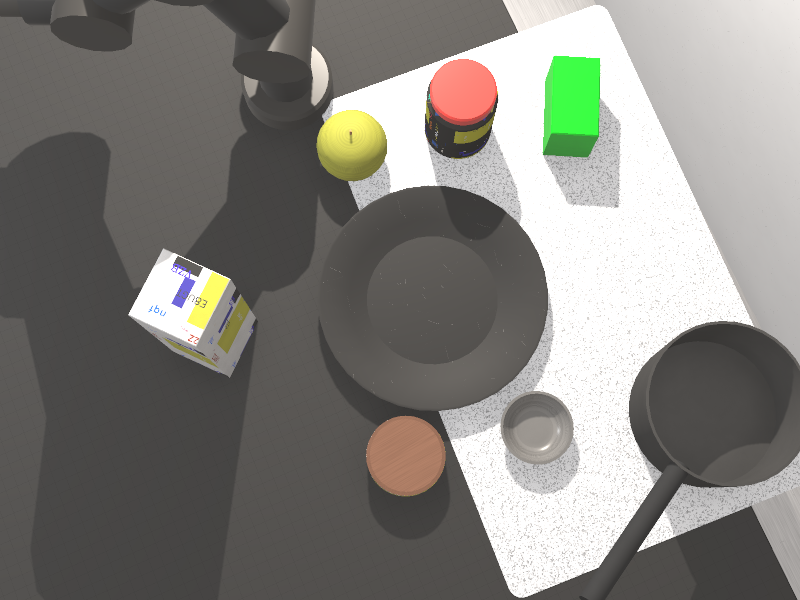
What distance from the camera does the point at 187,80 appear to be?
1.276 meters

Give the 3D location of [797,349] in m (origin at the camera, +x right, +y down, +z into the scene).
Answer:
(0.642, 0.080, 1.744)

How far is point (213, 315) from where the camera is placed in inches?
39.73

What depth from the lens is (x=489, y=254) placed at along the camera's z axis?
1226 mm

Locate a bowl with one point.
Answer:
[537,427]

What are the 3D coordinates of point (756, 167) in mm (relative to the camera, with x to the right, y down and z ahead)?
(536, -199, 1622)

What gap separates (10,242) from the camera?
1234mm

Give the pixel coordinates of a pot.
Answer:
(707,423)

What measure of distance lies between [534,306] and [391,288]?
0.162 meters

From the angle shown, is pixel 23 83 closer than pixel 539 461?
No

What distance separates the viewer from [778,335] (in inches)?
70.58

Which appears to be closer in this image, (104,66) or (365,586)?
(365,586)

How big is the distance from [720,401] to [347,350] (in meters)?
0.417

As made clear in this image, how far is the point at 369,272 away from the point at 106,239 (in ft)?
0.997

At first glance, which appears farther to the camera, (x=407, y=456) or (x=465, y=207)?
(x=465, y=207)

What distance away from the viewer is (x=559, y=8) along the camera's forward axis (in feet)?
6.463

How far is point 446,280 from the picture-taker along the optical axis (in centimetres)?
122.3

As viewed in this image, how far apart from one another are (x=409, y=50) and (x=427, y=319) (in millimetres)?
328

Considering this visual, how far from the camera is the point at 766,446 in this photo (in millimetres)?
1185
